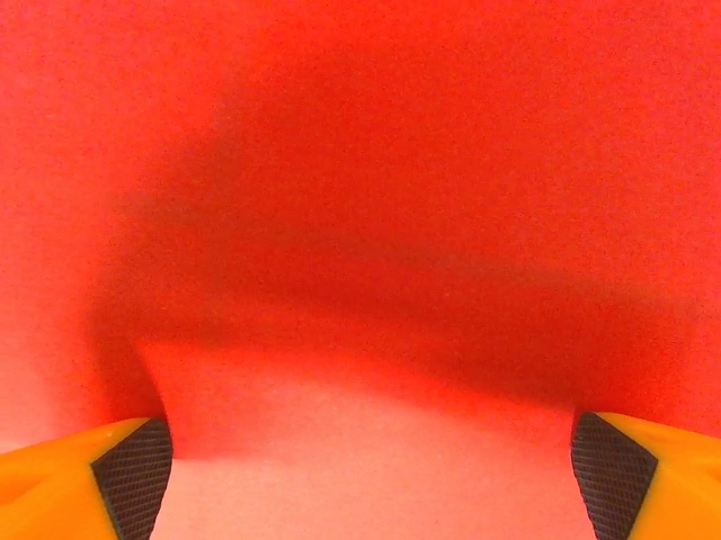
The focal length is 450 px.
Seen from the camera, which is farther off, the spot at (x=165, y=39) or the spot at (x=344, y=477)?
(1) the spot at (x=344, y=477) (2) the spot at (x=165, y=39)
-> 1
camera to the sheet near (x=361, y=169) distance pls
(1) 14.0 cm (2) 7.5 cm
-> 2
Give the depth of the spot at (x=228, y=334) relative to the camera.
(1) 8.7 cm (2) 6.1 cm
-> 1
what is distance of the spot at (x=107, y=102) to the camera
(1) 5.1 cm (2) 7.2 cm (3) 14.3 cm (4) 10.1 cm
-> 2
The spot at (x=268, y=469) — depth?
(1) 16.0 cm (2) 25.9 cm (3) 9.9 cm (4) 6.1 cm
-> 3
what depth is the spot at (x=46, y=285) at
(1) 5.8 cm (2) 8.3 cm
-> 2
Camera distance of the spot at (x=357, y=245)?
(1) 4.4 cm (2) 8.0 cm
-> 2
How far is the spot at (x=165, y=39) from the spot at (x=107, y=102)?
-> 1.4 cm
